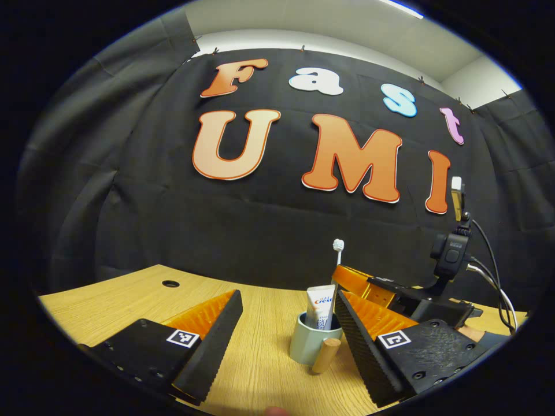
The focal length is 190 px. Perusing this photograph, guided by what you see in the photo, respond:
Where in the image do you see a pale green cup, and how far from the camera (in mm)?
(309,345), 209 mm

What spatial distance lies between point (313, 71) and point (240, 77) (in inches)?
12.67

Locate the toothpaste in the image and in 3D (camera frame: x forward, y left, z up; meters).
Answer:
(319, 306), at (0.221, -0.058, -0.158)

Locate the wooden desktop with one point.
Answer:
(107, 301)

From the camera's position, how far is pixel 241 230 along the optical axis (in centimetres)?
60.2

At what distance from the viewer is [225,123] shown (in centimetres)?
59.3

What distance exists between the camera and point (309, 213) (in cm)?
59.8

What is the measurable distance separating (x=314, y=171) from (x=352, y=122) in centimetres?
28.6

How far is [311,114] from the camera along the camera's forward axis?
23.23 inches

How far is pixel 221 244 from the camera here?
1.985 feet

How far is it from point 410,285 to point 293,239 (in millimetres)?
609

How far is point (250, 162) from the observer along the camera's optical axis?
0.597m

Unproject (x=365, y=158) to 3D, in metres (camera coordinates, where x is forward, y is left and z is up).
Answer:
(0.587, -0.314, 0.203)

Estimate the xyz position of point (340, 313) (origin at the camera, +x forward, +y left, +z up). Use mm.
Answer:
(109, -46, -88)

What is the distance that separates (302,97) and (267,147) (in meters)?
0.280

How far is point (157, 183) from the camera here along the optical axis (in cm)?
59.8

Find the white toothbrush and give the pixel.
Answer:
[337, 260]

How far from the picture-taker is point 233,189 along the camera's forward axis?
23.46 inches
